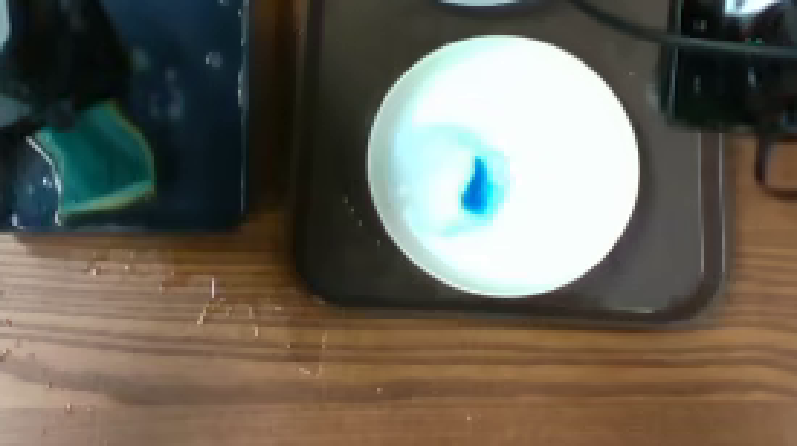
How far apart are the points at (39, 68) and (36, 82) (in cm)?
1.2
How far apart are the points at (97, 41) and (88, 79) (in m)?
0.024
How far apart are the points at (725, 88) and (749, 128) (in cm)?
2.8
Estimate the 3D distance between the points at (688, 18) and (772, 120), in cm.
6.8
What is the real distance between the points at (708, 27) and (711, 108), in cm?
4.3
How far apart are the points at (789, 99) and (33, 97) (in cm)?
42.1
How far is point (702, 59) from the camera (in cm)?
68.6
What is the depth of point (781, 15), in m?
0.648
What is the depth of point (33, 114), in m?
0.784
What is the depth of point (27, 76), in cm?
74.4
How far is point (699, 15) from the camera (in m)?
0.689
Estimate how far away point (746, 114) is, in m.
0.687
